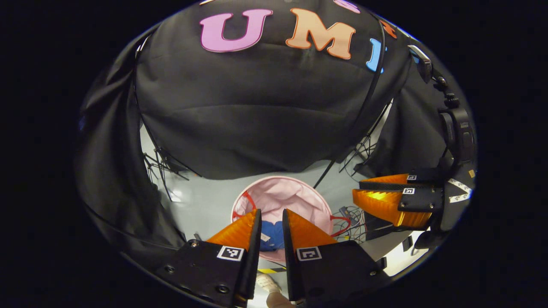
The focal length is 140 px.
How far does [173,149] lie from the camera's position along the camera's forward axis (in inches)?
23.57

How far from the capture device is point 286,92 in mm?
514

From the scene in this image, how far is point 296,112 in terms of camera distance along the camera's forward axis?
23.54 inches

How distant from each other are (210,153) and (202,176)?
0.818 ft

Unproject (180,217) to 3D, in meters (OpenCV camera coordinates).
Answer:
(-0.629, 0.462, 0.667)

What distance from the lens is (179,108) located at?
18.17 inches

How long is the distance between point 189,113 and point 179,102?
77mm

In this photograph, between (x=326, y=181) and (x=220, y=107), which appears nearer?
(x=220, y=107)

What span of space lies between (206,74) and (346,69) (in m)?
0.61

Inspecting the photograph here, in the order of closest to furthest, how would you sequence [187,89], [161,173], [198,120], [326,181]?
[187,89] → [198,120] → [161,173] → [326,181]

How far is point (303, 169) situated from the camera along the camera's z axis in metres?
0.95

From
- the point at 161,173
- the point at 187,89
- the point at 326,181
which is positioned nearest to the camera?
the point at 187,89

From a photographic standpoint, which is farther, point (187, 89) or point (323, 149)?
point (323, 149)

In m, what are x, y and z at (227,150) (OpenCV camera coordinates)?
(-0.249, -0.037, 0.689)

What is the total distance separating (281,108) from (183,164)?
659mm

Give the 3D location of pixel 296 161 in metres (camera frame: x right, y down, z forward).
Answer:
(0.143, 0.030, 0.867)

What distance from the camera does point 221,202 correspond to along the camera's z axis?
0.80 metres

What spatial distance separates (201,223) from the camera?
0.68 m

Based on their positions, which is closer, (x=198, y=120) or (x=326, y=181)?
(x=198, y=120)

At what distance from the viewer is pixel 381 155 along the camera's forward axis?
68.9cm

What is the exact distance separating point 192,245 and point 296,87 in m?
0.61

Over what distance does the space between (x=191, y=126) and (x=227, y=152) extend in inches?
9.59

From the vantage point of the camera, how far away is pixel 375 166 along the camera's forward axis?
0.74 meters
